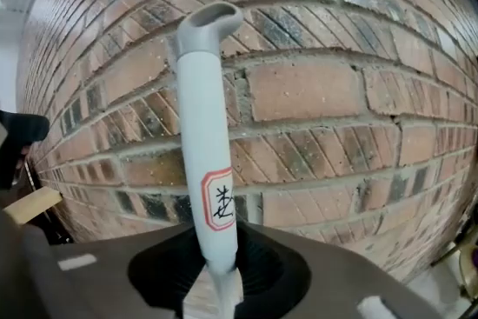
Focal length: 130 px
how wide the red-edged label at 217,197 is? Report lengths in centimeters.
Best guess: 1.7 cm.

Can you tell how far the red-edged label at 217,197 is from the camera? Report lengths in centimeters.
It's 6.5 cm away.

